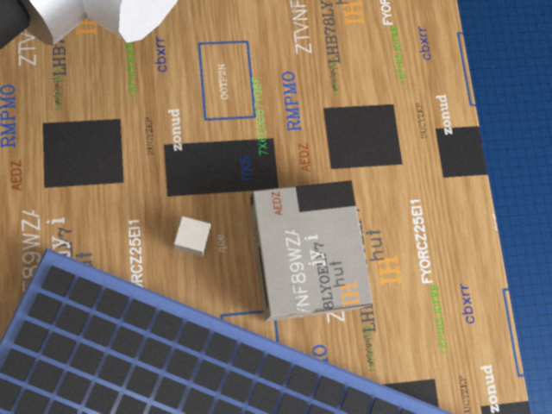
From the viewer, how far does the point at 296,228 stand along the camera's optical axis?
47.0 centimetres

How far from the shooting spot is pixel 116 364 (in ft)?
1.489

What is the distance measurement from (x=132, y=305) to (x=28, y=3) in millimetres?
195

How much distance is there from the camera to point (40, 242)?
1.589 feet

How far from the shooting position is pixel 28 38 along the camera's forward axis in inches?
20.45

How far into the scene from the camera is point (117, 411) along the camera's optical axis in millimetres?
447

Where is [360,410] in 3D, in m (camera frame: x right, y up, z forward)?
(0.055, -0.132, 0.464)

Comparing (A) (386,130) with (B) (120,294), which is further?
(A) (386,130)

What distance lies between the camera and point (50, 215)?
490 mm

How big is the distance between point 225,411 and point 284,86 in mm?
236

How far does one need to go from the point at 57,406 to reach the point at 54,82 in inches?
8.88

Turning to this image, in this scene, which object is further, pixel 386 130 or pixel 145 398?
pixel 386 130

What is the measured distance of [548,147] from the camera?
157.7cm

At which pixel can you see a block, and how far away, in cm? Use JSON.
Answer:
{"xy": [191, 236], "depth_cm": 47.7}

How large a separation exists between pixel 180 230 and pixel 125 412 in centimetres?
12.0

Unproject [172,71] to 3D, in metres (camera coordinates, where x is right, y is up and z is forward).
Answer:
(-0.076, 0.100, 0.525)

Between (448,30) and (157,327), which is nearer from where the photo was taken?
(157,327)

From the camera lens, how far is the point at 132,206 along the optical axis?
0.497m
